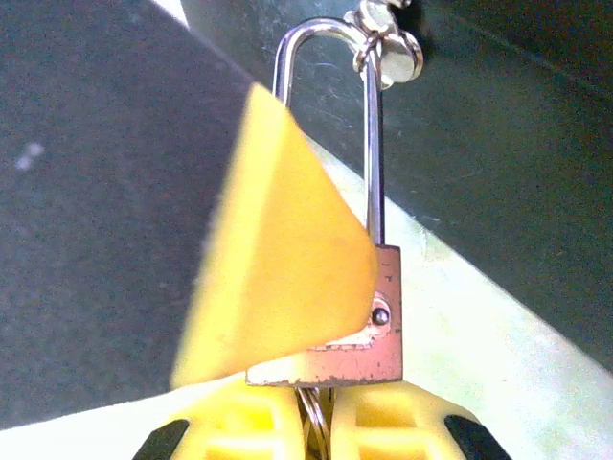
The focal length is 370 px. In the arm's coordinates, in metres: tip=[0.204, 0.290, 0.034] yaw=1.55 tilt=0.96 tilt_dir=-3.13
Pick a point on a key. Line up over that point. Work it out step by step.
Key: at (317, 426)
Going straight down, the gripper lands at: (316, 376)
Offset right in the picture ≈ 0.001 m
Offset up in the picture ≈ -0.012 m
Picture right, in the arm's axes = (cos(yaw), sin(yaw)) = (cos(1.55), sin(1.55)) = (0.021, 1.000)
Picture up, in the arm's axes = (-sin(yaw), cos(yaw)) = (-1.000, 0.021)
Move = offset right × picture right + offset up × picture up = 0.001 × (0.021, 1.000) + (-0.012) × (-1.000, 0.021) = (0.012, 0.001) m
Goal = tip + move = (0.204, 0.290) + (0.012, 0.001) = (0.216, 0.291) m
Distance to move = √(0.012² + 0.001²) = 0.012 m
Already lined up (within 0.02 m)? 0.012 < 0.02, so yes
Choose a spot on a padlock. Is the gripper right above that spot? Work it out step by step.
Padlock: at (381, 331)
Going straight down, the gripper lands at: (316, 376)
Offset right in the picture ≈ 0.014 m
Offset up in the picture ≈ 0.002 m
Picture right, in the arm's axes = (cos(yaw), sin(yaw)) = (cos(1.55), sin(1.55)) = (0.021, 1.000)
Picture up, in the arm's axes = (-sin(yaw), cos(yaw)) = (-1.000, 0.021)
Move = offset right × picture right + offset up × picture up = 0.014 × (0.021, 1.000) + 0.002 × (-1.000, 0.021) = (-0.002, 0.014) m
Goal = tip + move = (0.204, 0.290) + (-0.002, 0.014) = (0.202, 0.304) m
Distance to move = √((-0.002)² + 0.014²) = 0.014 m
Lined up (within 0.02 m)? 0.014 < 0.02, so yes
